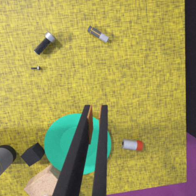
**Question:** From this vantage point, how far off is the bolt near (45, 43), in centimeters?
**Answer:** 31.2 centimeters

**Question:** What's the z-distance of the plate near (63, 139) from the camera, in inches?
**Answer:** 14.4 inches

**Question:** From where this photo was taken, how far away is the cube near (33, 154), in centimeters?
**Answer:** 34.1 centimeters

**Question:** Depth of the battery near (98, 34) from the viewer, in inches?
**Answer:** 12.3 inches

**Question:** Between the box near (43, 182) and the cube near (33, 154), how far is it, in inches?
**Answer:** 3.0 inches

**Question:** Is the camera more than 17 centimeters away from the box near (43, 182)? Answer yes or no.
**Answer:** yes

